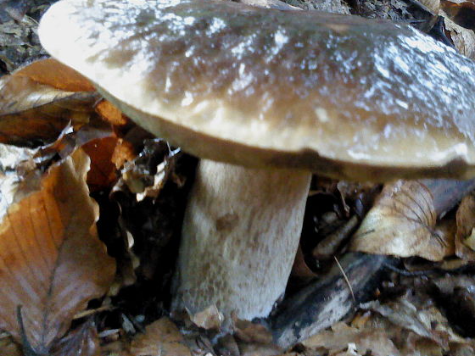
### How wide should I open the fingers to get around the dead leaf fragment at column 401, row 224? Answer in centimetres. Just the number.
4.2

### How wide should I open the fingers to get around the mushroom stem at column 239, row 238? Answer in centimetres. Just the number.
6.0

### What's the distance to the small stick at column 345, row 279 from the camera position? Answer in centimetres. Just the number.
29.3

### The mushroom stem at column 239, row 238 is how far from the camera? Answer in centimetres. Just the number.
25.4

### Between the mushroom stem at column 239, row 238 and the small stick at column 345, row 279, what's the distance? Answer in centimetres. Just the number.
6.7

